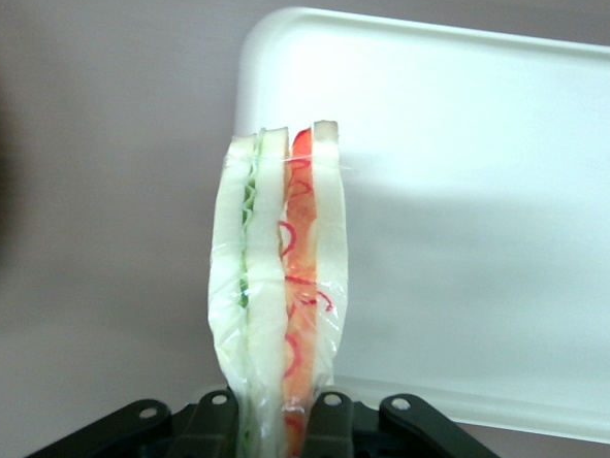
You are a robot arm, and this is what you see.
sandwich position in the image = 281,318
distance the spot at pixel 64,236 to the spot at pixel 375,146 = 234 millimeters.
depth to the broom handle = Not in view.
